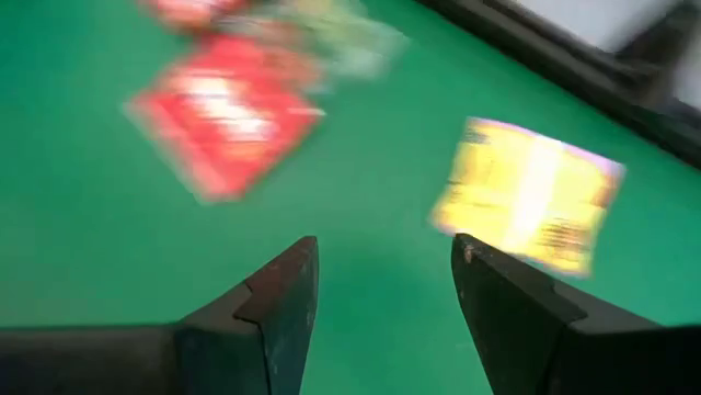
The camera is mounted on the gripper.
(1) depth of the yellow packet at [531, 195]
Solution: The yellow packet at [531, 195] sits about 0.203 metres away.
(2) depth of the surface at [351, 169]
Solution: The surface at [351, 169] sits about 0.215 metres away.
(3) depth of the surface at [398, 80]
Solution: The surface at [398, 80] sits about 0.224 metres away.
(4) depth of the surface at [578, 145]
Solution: The surface at [578, 145] sits about 0.215 metres away.
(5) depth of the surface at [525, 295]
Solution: The surface at [525, 295] sits about 0.069 metres away.
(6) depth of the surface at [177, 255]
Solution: The surface at [177, 255] sits about 0.207 metres away.
